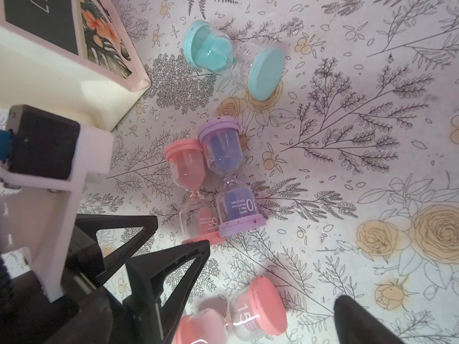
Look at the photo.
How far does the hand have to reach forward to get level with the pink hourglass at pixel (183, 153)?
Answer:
6.2 in
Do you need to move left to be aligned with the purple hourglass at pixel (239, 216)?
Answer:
no
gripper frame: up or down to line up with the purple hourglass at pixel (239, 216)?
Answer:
down
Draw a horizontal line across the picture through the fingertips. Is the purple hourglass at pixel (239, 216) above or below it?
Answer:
above
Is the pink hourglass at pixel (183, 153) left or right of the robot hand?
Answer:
left
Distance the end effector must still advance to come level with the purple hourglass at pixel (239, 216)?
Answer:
3.9 in
